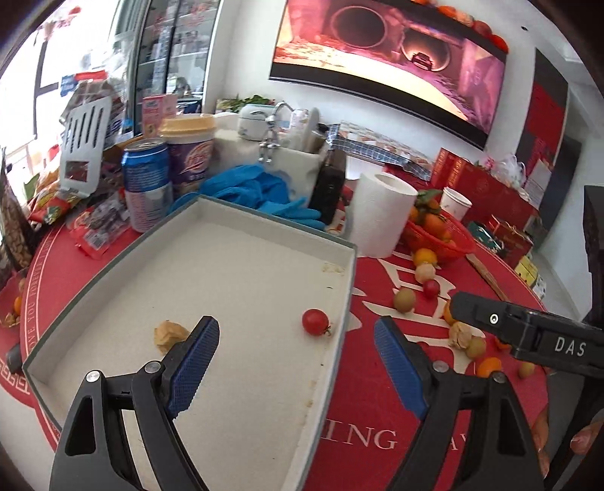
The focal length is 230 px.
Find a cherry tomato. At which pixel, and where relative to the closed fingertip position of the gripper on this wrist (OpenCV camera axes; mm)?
(315, 322), offset (16, 19, 56)

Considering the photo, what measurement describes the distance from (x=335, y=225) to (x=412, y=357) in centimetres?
28.3

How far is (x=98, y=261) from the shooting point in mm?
201

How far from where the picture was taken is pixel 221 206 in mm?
272

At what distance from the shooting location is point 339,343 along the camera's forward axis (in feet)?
0.509

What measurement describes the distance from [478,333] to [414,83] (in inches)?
72.80

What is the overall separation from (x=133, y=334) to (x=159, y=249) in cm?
10.5

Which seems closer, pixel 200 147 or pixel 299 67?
pixel 200 147

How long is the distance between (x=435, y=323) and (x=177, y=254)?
303 millimetres

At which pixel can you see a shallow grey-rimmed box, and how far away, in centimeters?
(349, 287), 20.1 centimeters

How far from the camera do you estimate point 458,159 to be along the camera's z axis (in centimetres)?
113.1

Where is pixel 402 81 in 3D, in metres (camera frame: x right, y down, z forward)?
(0.800, -1.333, 1.229)

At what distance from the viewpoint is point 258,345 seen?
0.577 feet

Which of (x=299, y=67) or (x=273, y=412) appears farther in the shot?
(x=299, y=67)

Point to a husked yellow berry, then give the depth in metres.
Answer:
[170,335], 0.138 metres

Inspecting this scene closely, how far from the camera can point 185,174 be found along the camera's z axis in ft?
0.857

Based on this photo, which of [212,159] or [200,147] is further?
[212,159]

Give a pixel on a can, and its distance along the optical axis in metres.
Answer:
(145,181), 0.208 metres

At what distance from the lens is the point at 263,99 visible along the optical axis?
155.9cm

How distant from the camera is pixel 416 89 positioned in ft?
4.054

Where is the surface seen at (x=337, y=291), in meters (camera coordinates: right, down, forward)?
(0.043, 0.035, 0.239)
